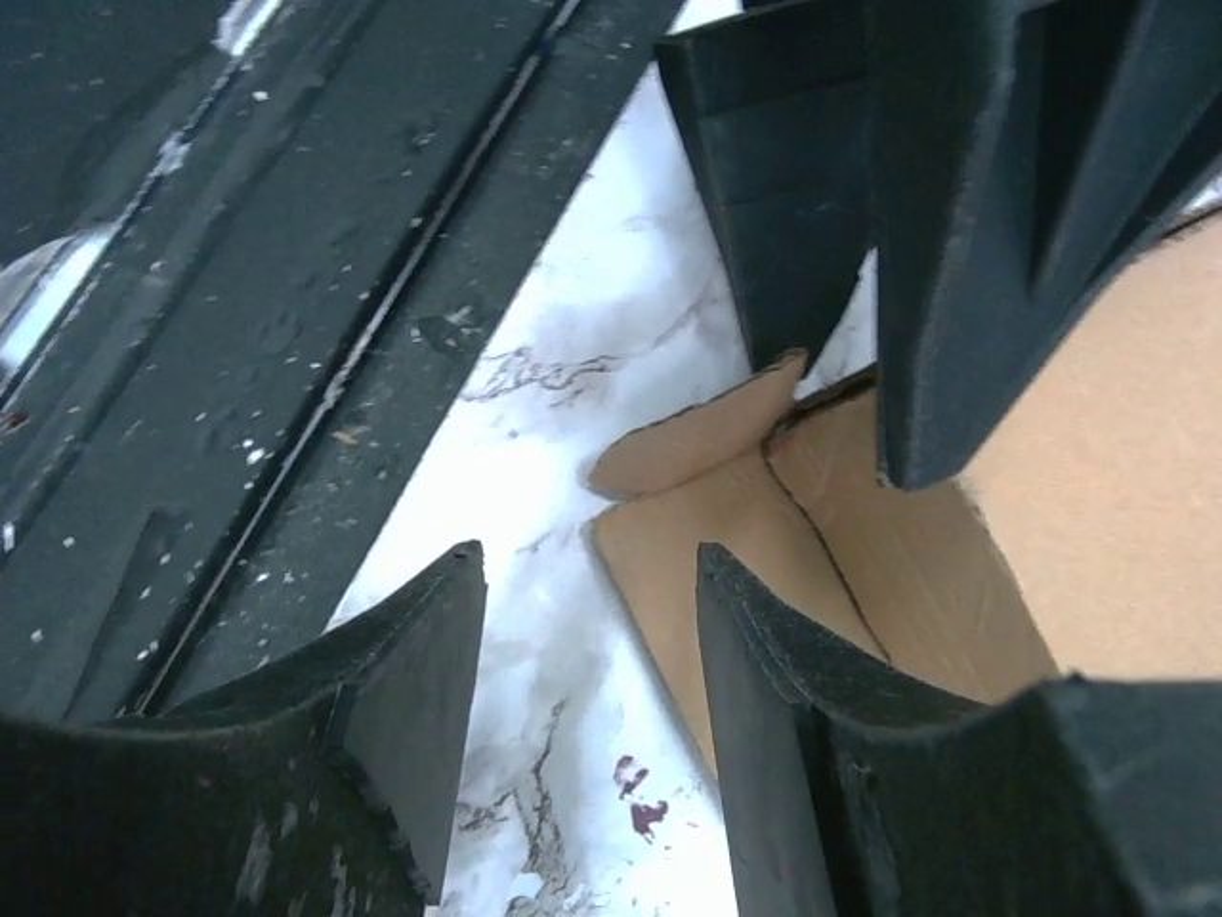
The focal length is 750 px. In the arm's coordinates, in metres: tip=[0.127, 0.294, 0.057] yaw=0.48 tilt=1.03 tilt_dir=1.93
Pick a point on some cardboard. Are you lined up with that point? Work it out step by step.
Cardboard: at (1066, 554)
Going straight down, the gripper lands at: (561, 566)
Error right in the picture ≈ 0.090 m
Error up in the picture ≈ 0.000 m
Picture right, in the arm's axes = (cos(yaw), sin(yaw)) = (cos(0.48), sin(0.48)) = (0.887, 0.462)
Picture up, in the arm's axes = (-sin(yaw), cos(yaw)) = (-0.462, 0.887)
Move = error right · picture right + error up · picture up = 0.090 · (0.887, 0.462) + 0.000 · (-0.462, 0.887) = (0.080, 0.042) m
New position = tip + move = (0.127, 0.294) + (0.080, 0.042) = (0.207, 0.336) m
Distance to move = √(0.080² + 0.042²) = 0.090 m
Lined up (within 0.02 m)? 0.090 ≥ 0.02, so no
